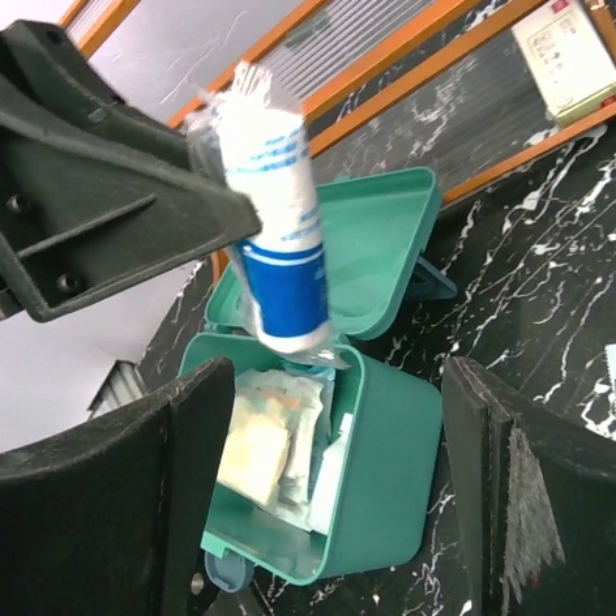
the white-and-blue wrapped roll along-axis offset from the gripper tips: 4.2 cm
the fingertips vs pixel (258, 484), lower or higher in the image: higher
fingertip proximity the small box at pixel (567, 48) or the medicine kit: the medicine kit
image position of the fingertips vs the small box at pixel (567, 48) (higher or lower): lower
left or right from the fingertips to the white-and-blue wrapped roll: left
